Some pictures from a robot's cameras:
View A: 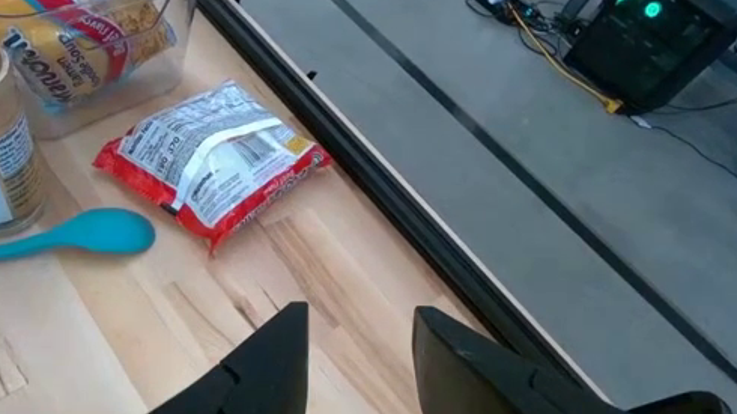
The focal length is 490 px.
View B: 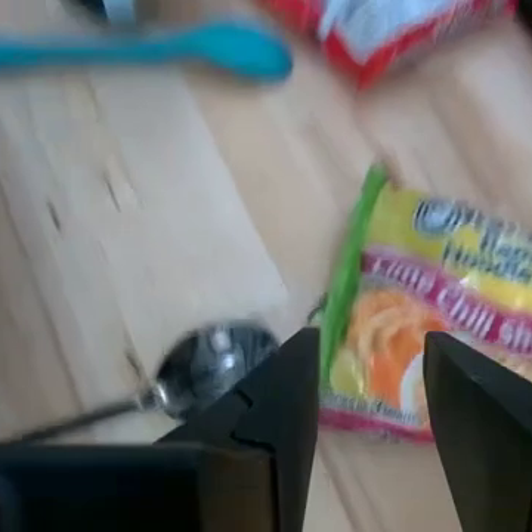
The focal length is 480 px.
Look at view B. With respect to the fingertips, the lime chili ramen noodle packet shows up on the right side of the frame.
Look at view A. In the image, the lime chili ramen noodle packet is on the left.
